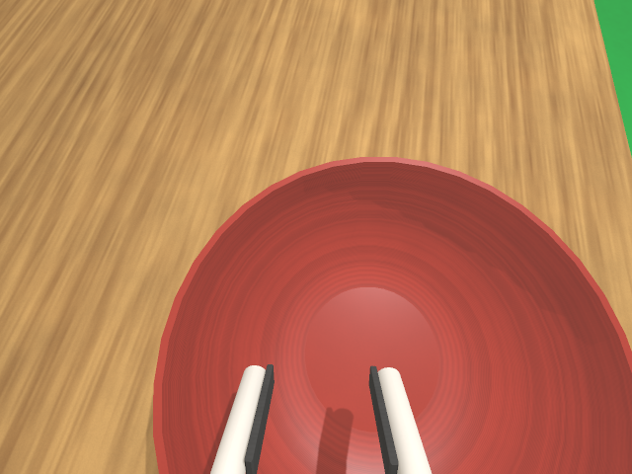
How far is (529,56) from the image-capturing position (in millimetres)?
242

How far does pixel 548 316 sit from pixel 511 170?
0.366 ft

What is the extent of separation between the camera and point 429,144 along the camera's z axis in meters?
0.209

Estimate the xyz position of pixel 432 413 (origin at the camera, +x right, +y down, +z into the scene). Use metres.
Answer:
(0.059, 0.089, 0.146)

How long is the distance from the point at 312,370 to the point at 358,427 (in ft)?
0.113

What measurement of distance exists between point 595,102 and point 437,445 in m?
0.275

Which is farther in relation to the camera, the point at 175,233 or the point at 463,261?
the point at 175,233

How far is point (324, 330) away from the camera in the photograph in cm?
15.9

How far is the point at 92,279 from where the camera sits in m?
0.170

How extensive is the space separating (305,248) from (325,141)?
0.089 meters

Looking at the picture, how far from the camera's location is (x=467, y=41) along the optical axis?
0.246 metres

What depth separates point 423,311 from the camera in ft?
0.536

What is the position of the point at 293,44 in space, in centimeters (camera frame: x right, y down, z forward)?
(-1.9, -16.1, 24.1)

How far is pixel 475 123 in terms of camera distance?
0.708ft

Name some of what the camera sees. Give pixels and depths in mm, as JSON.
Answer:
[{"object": "bowl", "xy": [408, 303], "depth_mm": 165}]

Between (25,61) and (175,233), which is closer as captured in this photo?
(175,233)

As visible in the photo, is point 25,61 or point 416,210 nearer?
point 416,210

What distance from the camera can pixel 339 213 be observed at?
6.26 inches
